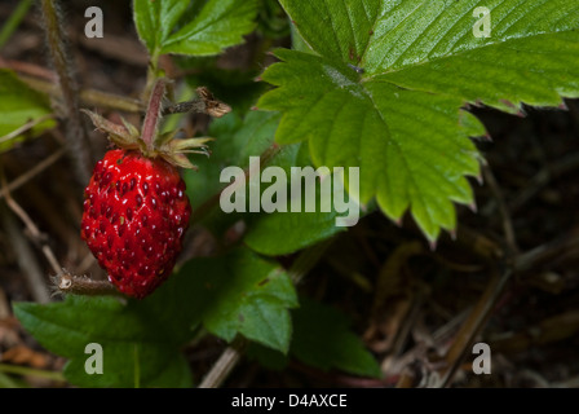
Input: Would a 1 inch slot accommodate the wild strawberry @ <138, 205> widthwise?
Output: yes
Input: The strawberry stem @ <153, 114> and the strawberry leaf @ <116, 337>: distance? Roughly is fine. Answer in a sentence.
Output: They're about 1 inch apart.
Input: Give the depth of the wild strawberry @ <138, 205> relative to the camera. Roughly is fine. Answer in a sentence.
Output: It's about 4 inches away.
